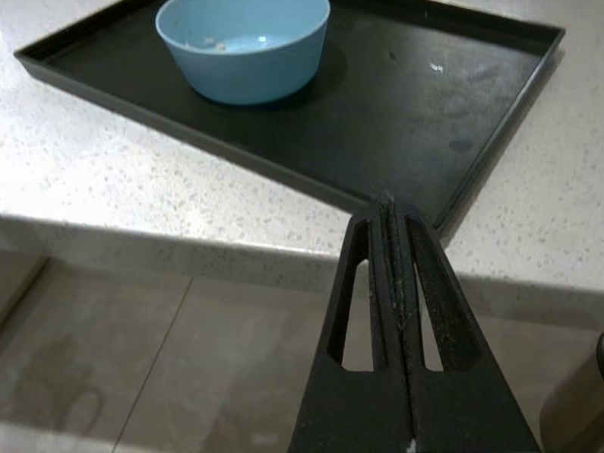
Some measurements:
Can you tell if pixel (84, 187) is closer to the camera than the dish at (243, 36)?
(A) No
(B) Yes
B
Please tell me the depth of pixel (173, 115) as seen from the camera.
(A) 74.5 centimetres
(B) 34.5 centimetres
B
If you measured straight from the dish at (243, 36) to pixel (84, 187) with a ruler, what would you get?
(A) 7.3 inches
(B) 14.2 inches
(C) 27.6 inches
A
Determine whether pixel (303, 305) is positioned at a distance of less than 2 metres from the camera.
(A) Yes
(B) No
A
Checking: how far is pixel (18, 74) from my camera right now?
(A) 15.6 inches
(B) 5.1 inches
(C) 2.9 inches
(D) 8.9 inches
A
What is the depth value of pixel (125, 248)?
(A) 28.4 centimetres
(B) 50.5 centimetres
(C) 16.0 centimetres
A
